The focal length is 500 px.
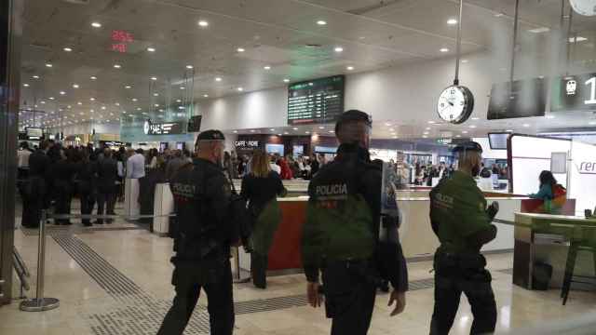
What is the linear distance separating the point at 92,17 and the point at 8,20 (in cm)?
530

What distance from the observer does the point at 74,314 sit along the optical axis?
4422 mm

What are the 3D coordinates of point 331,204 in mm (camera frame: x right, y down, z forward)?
(154, 167, 2271)

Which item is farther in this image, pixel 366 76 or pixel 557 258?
pixel 366 76

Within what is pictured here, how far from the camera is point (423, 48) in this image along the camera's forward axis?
11.0 metres

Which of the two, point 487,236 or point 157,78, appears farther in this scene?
point 157,78

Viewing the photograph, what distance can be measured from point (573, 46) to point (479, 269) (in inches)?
279

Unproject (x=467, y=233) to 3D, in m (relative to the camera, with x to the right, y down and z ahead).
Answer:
(0.99, 0.39, 2.95)

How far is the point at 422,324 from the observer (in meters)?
4.58

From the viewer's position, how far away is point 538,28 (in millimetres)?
8883

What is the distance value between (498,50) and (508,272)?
5168 mm

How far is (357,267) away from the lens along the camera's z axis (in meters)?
2.21

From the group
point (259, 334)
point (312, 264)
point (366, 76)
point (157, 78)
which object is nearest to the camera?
point (312, 264)

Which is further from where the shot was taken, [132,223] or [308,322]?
[132,223]

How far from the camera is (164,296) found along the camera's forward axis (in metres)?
5.13

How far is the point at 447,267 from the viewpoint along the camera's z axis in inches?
121

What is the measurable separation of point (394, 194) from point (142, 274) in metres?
4.54

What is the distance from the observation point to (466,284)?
305 centimetres

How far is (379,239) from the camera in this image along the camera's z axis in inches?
88.1

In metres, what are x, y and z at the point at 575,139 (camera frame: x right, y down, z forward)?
(7.64, -0.78, 13.78)

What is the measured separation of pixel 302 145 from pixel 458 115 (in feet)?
55.4

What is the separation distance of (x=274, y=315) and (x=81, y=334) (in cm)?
163

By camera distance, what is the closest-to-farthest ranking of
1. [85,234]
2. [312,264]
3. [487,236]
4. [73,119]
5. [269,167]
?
[312,264] < [487,236] < [269,167] < [85,234] < [73,119]
